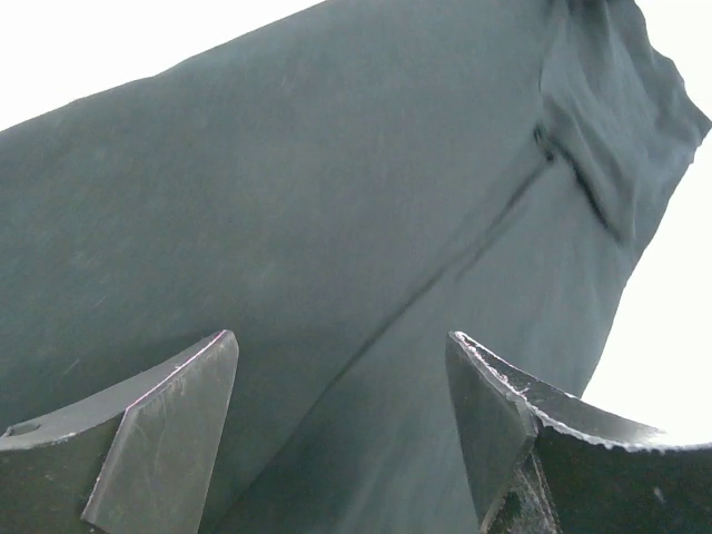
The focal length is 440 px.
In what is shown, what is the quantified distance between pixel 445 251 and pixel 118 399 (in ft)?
0.518

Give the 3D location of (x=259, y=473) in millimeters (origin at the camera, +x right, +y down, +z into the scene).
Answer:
(-35, 69, 147)

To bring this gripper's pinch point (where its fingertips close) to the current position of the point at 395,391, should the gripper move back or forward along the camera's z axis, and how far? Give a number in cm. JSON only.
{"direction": "forward", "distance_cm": 3.2}

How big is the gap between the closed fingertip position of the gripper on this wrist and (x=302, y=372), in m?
0.023

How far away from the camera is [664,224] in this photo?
1.205 feet

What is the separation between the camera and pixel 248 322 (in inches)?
6.06

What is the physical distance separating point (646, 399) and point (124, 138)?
1.113 feet

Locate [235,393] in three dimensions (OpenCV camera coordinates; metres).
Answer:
(-0.044, 0.042, 0.147)

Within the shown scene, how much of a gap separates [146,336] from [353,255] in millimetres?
84

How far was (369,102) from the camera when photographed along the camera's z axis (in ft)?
0.679

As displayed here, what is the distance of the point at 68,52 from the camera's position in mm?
148

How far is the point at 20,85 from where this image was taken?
0.138 m

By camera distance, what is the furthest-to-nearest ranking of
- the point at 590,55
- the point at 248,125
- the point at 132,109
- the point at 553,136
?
the point at 590,55, the point at 553,136, the point at 248,125, the point at 132,109

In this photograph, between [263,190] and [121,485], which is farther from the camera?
[263,190]

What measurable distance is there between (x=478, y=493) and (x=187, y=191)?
13.6 centimetres

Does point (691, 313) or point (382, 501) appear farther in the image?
point (691, 313)

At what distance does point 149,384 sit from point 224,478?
6.3 centimetres

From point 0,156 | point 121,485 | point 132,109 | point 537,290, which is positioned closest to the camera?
point 121,485

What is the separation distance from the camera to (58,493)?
60mm

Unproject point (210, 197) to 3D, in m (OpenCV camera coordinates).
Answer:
(-0.056, -0.027, 0.160)

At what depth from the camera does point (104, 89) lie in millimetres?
151

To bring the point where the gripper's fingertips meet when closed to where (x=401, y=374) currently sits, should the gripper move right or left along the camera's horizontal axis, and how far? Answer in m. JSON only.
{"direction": "right", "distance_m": 0.024}

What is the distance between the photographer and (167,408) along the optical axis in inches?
3.71

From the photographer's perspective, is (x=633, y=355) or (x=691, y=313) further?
(x=691, y=313)

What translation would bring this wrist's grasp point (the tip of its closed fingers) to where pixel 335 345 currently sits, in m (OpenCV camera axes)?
(-0.003, 0.005, 0.021)

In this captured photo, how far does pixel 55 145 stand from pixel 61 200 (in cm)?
1.9

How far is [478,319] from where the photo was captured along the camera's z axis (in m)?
0.215
